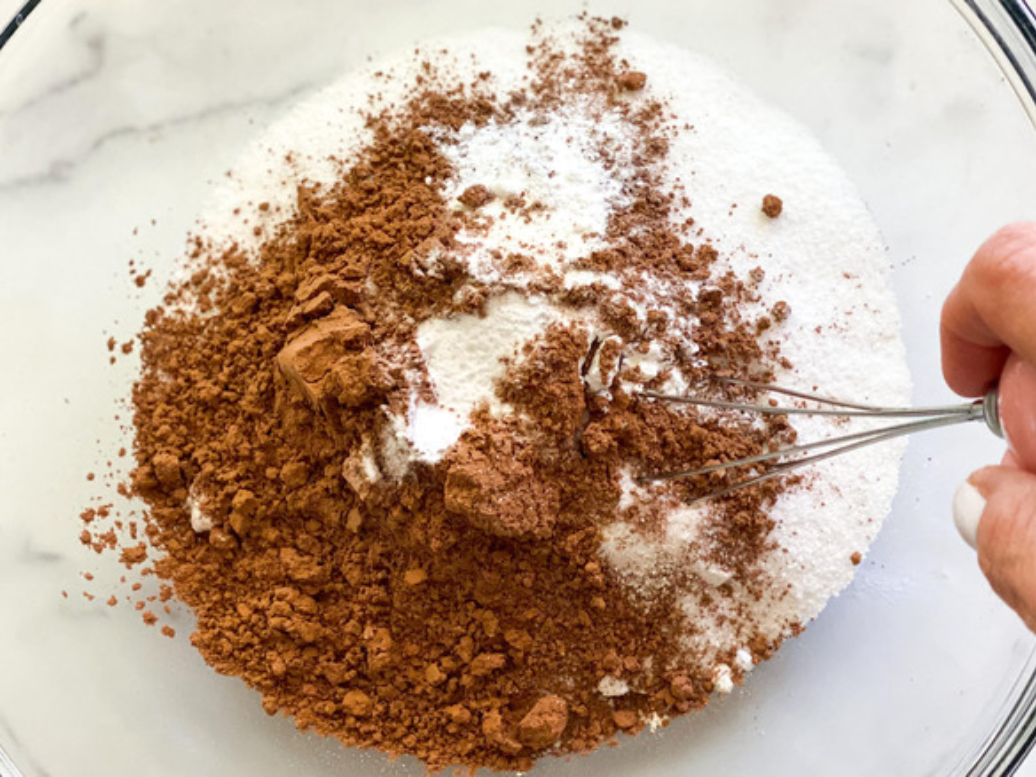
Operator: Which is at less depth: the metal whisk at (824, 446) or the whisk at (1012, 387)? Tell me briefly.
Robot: Closer: the whisk
